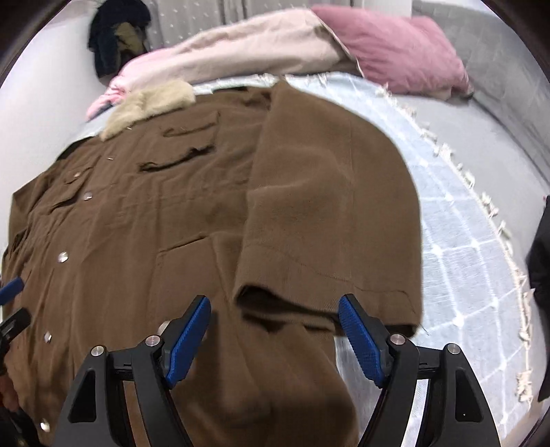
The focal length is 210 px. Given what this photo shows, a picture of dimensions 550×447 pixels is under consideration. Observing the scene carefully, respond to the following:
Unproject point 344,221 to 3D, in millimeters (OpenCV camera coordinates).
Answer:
(57, -13, 165)

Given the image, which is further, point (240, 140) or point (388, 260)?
point (240, 140)

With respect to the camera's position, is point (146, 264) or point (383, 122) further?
point (383, 122)

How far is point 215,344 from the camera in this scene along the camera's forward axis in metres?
0.122

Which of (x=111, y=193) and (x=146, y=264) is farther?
(x=111, y=193)

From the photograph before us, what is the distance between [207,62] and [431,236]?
2.422 ft

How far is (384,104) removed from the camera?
0.361m

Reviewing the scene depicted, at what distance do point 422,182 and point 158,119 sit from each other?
0.487 m

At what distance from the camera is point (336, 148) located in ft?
0.678

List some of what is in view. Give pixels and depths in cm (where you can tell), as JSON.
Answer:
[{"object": "checked blanket", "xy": [457, 220]}, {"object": "coat", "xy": [138, 224], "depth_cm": 18.6}, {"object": "folded-in sleeve", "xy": [330, 220], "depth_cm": 16.1}]

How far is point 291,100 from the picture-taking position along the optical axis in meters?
0.245

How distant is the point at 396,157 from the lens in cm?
19.6

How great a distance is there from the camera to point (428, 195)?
0.208 m

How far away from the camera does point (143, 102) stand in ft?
1.272

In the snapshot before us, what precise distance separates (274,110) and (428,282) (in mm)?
260

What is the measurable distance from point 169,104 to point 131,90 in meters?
0.517

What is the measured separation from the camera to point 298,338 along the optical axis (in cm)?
12.0

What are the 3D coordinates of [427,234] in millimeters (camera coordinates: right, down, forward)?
(159, -3, 179)
